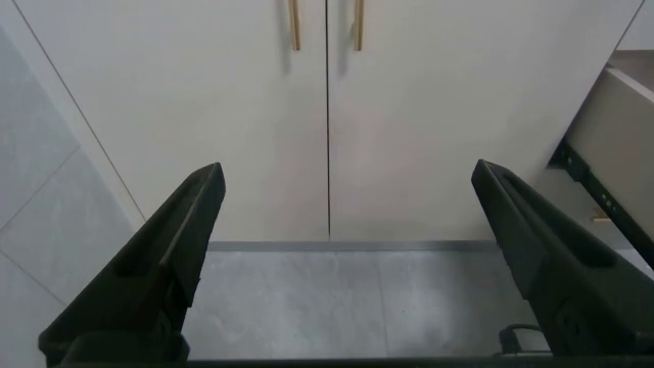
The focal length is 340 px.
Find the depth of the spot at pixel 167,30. approximately 17.9 inches
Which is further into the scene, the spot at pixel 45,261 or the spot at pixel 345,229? the spot at pixel 345,229
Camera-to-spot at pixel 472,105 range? approximately 20.9 inches
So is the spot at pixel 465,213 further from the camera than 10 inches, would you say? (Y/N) Y
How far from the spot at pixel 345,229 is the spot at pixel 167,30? approximately 19.9 inches
